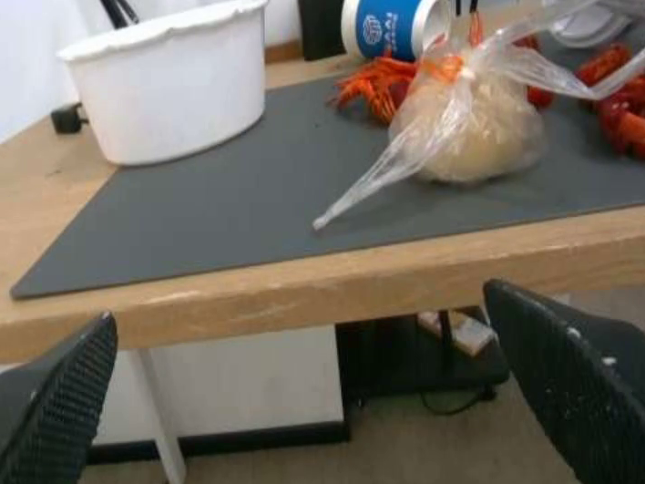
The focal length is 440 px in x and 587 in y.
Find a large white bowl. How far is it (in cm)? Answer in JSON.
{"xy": [170, 87], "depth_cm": 40.2}
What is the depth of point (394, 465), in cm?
107.8
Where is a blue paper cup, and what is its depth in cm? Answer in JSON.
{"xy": [398, 18], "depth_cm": 52.2}
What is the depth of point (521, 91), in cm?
25.3
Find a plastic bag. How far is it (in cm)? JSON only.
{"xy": [465, 128], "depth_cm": 24.5}
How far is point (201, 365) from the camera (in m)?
1.11
